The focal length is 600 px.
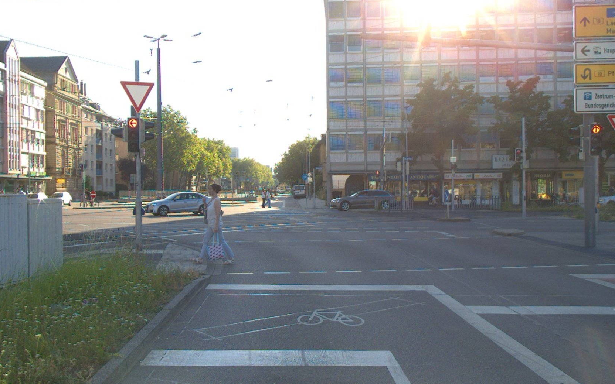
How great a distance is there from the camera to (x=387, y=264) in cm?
1236

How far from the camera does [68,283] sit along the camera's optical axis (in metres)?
7.03

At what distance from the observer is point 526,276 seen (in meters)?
10.6

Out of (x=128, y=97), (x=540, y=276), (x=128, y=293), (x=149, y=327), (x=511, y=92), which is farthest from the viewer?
(x=511, y=92)

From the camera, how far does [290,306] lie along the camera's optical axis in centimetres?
787

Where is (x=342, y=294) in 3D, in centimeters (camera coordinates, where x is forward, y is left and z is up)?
(873, -50, -143)

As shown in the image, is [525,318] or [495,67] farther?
[495,67]

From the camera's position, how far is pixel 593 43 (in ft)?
52.6

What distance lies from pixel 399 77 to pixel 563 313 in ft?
171

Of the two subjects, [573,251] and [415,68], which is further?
[415,68]

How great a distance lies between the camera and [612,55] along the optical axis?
16016 millimetres

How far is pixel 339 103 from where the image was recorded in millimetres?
58258

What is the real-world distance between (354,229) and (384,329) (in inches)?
611

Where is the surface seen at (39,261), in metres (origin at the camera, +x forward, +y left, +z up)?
(7.85, 3.55, -0.89)

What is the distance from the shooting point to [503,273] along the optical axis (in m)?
11.1

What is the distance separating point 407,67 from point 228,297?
52.3m

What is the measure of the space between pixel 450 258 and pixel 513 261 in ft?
4.37

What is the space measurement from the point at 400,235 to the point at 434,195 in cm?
3208

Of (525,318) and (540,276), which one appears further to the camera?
(540,276)

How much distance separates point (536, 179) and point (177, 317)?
5665 centimetres

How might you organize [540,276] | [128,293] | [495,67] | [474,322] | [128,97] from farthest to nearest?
1. [495,67]
2. [128,97]
3. [540,276]
4. [474,322]
5. [128,293]

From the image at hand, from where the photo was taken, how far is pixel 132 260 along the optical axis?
329 inches

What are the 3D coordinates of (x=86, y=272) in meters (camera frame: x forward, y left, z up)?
(7.81, 2.91, -1.01)
